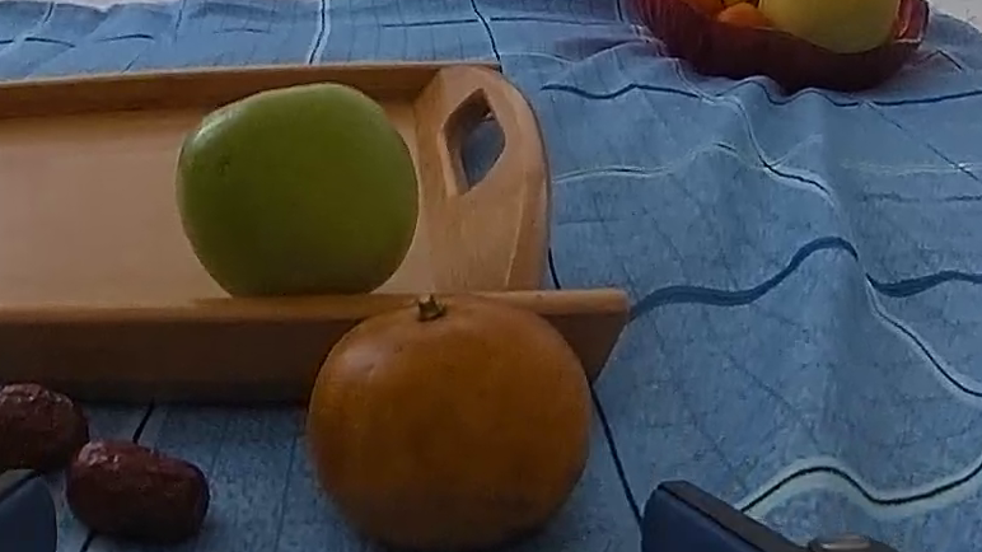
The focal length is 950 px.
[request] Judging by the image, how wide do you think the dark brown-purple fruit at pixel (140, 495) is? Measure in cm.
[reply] 1.9 centimeters
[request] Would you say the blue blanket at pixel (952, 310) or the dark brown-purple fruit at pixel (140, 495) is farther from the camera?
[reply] The blue blanket
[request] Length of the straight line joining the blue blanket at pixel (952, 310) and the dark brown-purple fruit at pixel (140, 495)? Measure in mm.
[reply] 237 millimeters
